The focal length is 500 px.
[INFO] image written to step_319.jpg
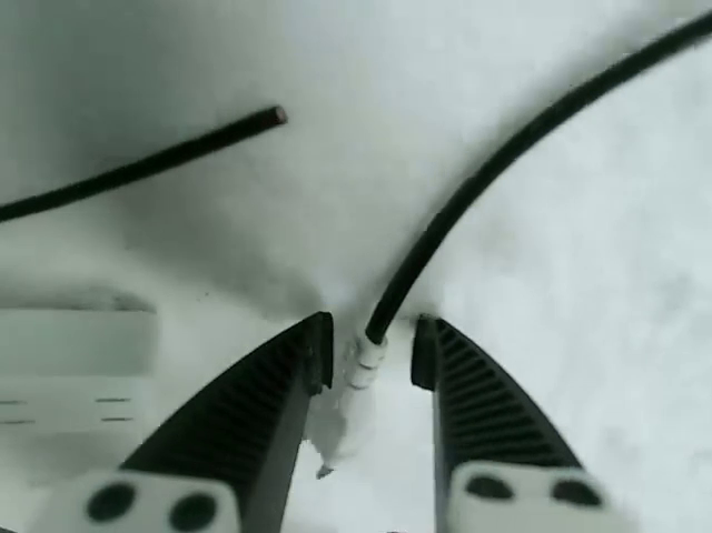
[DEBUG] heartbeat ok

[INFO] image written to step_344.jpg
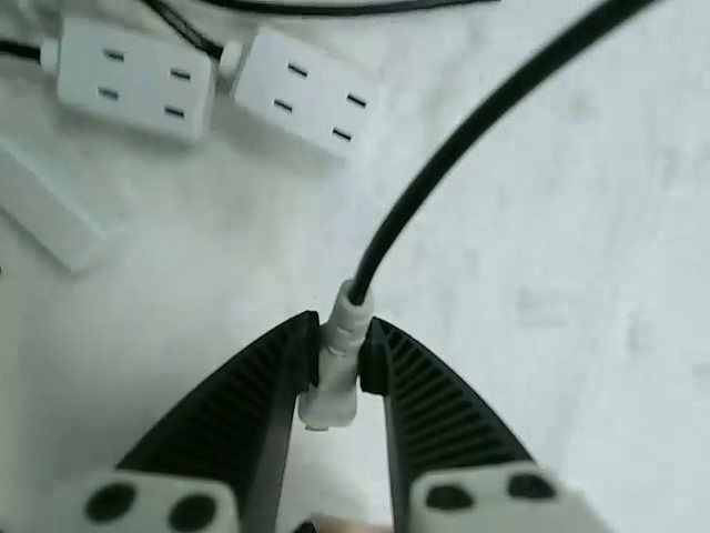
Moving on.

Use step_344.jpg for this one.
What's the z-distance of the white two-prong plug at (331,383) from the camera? About 134 mm from the camera.
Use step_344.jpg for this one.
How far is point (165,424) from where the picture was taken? I'd say 91 mm.
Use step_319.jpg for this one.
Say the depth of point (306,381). It's roughly 118 mm from the lens.
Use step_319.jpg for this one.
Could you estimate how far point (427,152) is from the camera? 92 mm.
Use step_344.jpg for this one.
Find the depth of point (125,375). The depth is 217 mm.
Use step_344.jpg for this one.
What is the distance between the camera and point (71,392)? I'd say 219 mm.
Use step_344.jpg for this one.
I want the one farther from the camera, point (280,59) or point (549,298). That would be point (549,298).
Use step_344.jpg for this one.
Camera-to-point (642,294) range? Depth: 210 mm.
